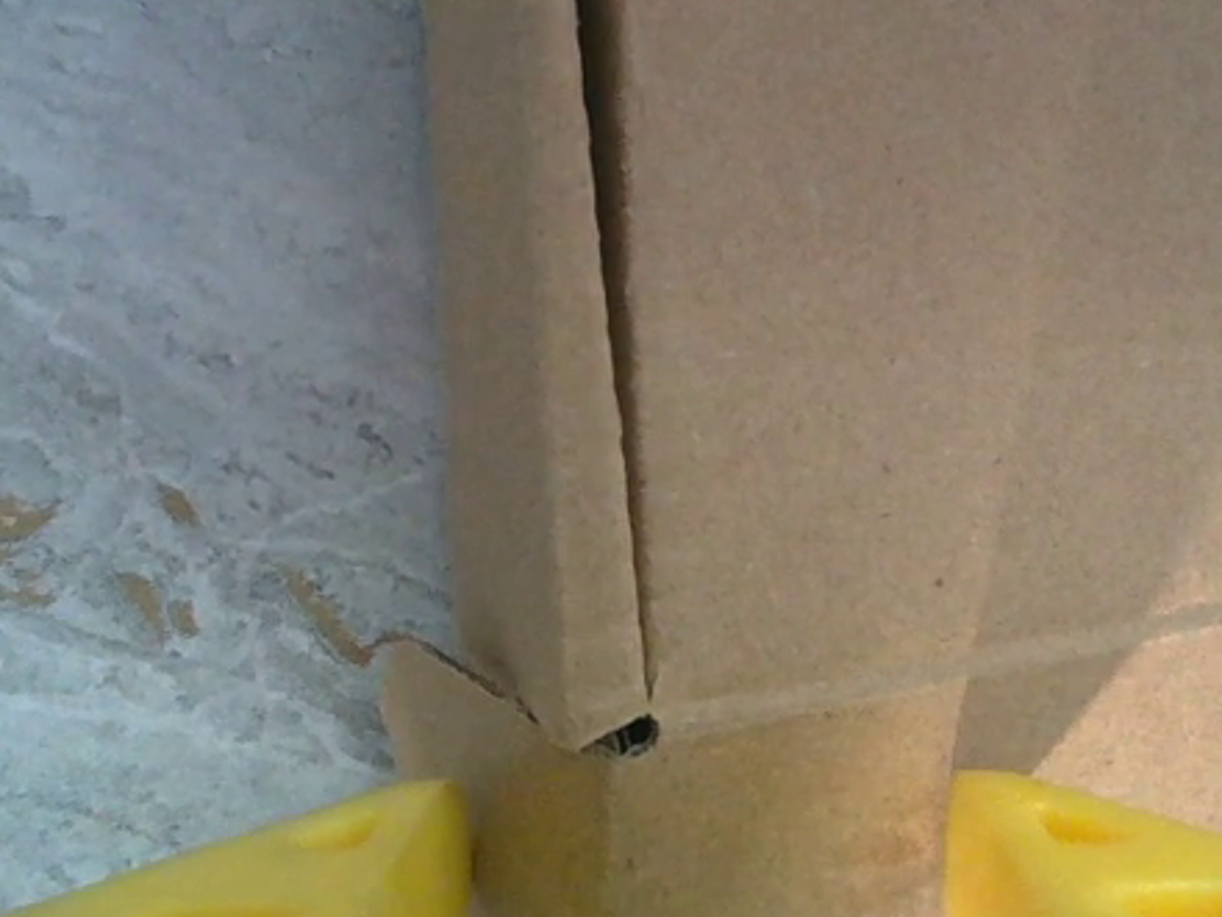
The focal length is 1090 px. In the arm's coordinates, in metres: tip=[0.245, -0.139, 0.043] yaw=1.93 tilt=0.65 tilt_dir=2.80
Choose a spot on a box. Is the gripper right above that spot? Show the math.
Box: pixel (995, 182)
Spot straight below the gripper: (701, 837)
Error right in the image ≈ 0.022 m
Error up in the image ≈ 0.055 m
Image right, in the arm's axes = (cos(yaw), sin(yaw)) = (cos(1.93), sin(1.93)) = (-0.352, 0.936)
Image up, in the arm's axes = (-sin(yaw), cos(yaw)) = (-0.936, -0.352)
Move = error right × image right + error up × image up = 0.022 × (-0.352, 0.936) + 0.055 × (-0.936, -0.352) = (-0.059, 0.001) m
New position = tip + move = (0.245, -0.139) + (-0.059, 0.001) = (0.186, -0.138) m
Length of the move = √((-0.059)² + 0.001²) = 0.059 m
Lined up (within 0.02 m)? 0.059 ≥ 0.02, so no
